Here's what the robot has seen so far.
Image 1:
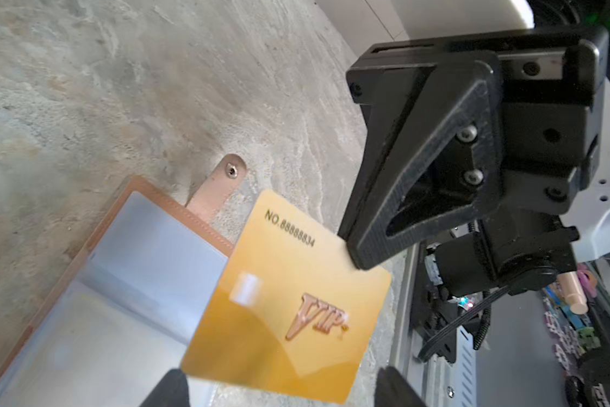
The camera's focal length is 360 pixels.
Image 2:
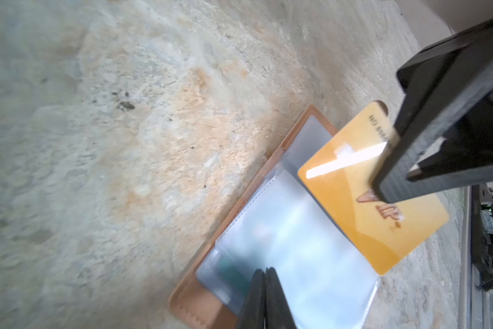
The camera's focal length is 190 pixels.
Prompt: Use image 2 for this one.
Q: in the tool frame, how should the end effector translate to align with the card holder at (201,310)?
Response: 2.8 centimeters to the left and 0.5 centimeters down should do it.

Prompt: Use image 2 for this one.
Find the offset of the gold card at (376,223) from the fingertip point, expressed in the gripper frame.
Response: Shift 6.7 centimeters to the right, 1.2 centimeters up and 2.3 centimeters forward.

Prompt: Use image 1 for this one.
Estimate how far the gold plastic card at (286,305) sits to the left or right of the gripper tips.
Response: Just about 0.3 centimeters to the right.

